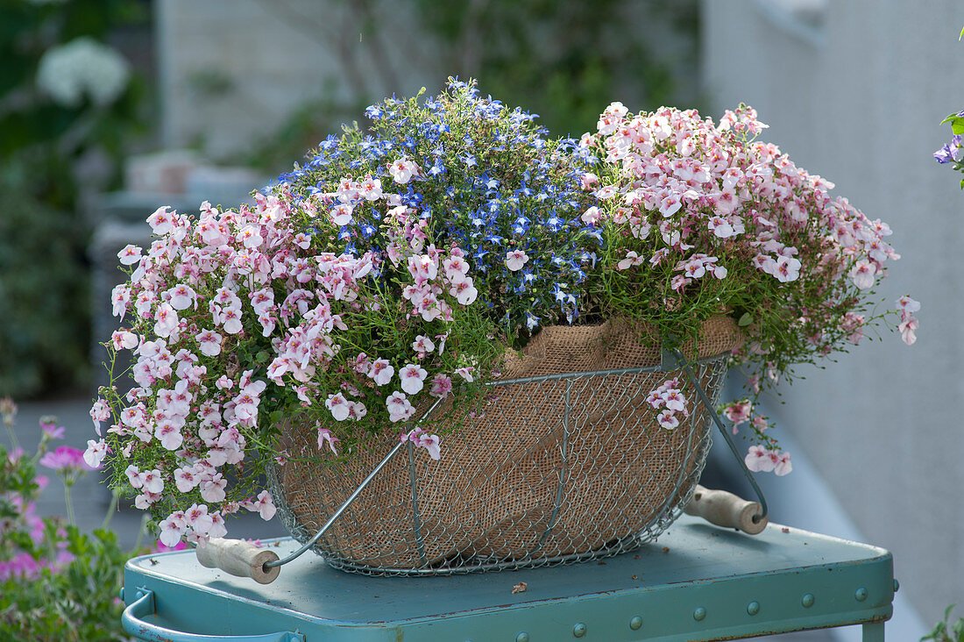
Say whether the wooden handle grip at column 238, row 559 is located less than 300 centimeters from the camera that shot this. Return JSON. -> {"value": true}
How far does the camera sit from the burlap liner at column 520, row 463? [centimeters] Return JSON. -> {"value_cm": 146.5}
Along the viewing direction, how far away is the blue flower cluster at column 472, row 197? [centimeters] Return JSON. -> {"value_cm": 142.7}
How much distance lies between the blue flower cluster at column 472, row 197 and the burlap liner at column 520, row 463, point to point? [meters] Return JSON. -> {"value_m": 0.231}
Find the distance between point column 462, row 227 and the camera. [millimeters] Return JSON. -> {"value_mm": 1415}
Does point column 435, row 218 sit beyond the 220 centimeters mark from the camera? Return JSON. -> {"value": false}
